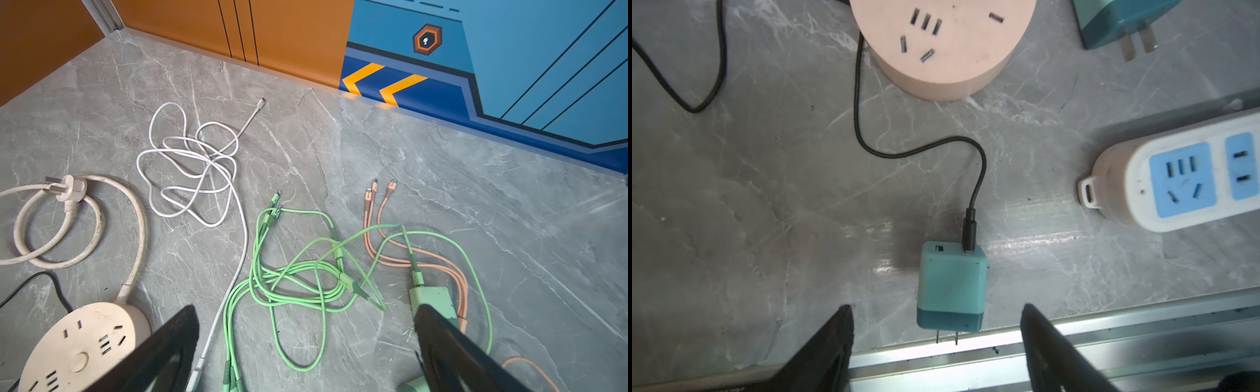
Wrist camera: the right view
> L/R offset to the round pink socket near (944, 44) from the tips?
0.2 inches to the right
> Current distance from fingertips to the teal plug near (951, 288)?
about 1.2 inches
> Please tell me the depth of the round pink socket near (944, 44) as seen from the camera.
about 4.7 inches
